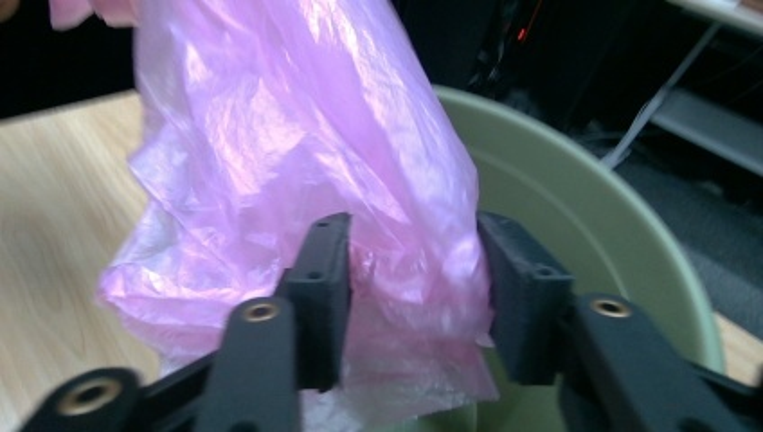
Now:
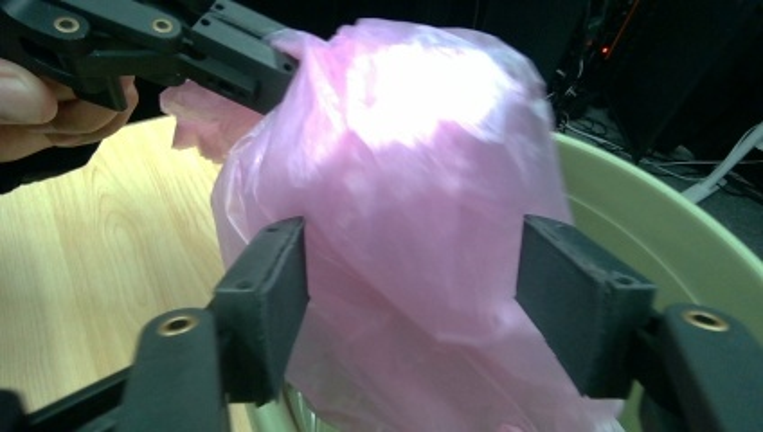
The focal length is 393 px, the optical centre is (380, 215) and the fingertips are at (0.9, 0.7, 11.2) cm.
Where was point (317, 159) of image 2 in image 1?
[199, 81]
